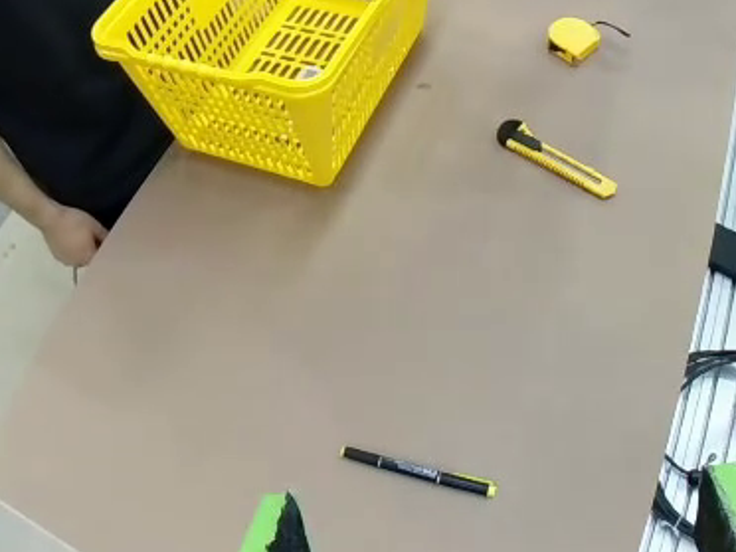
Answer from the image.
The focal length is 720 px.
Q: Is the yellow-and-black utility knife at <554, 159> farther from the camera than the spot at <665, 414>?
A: Yes
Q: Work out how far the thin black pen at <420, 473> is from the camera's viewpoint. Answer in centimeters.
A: The camera is 58.5 cm from the thin black pen at <420, 473>.
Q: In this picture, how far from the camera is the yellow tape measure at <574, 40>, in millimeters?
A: Around 800 mm.
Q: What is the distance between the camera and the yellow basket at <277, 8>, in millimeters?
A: I'd estimate 877 mm.
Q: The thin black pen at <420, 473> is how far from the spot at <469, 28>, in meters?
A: Just about 0.552 m.
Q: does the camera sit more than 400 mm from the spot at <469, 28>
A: Yes
